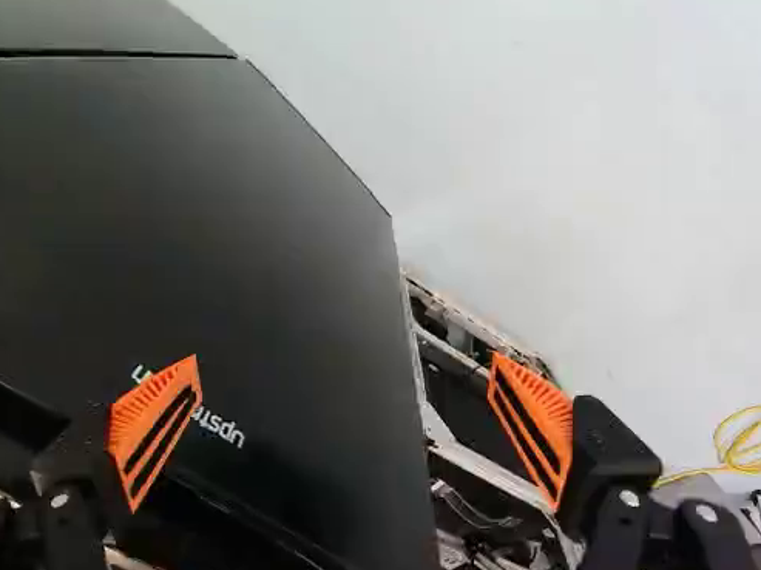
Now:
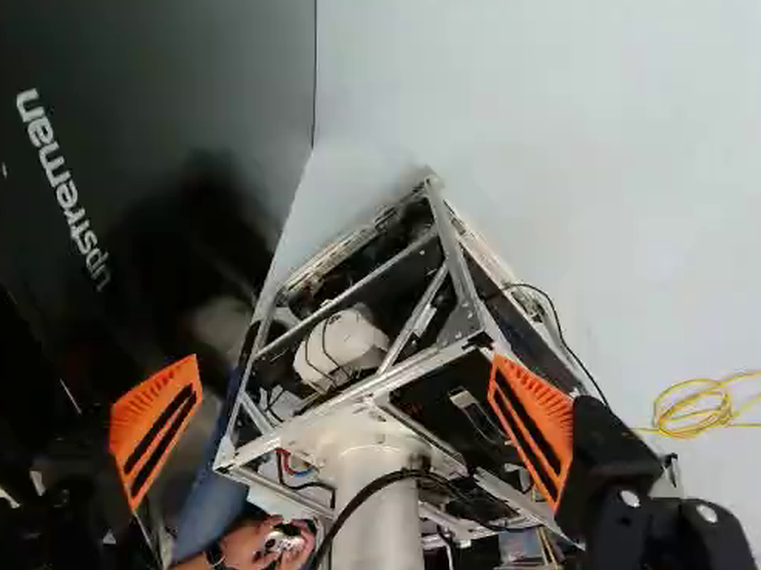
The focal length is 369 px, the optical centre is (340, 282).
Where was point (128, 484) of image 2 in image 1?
on the gripper
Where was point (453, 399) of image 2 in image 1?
[434, 489]
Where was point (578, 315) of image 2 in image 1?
[592, 364]
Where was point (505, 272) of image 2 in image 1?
[498, 338]
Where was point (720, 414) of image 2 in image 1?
out of view
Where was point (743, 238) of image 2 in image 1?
[737, 263]
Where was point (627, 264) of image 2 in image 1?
[623, 309]
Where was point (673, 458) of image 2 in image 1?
[759, 494]
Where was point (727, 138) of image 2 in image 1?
[678, 180]
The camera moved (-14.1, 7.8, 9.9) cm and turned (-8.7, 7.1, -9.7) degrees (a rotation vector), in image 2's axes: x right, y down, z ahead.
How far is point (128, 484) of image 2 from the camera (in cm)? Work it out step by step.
In image 1: it moves with the camera, so can't triangulate
Depth ≈ 12.6 cm
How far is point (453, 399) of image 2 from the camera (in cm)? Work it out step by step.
In image 1: (434, 489)
Lens distortion: small
Without the rotation = (434, 489) rotated by (8.7, -7.1, 9.7) degrees = (354, 426)
Disparity in x = 354 - 453 = -99 px
Pixels from centre = 354 - 340 = 14 px
Depth = (focal length × move right - pixels from centre × move ahead) / disparity = (369 × (-14.1) - 14 × 9.9) / (-99) = (-5202.9 - 138.6) / (-99) = -5341.5 / (-99) = 54.0 cm
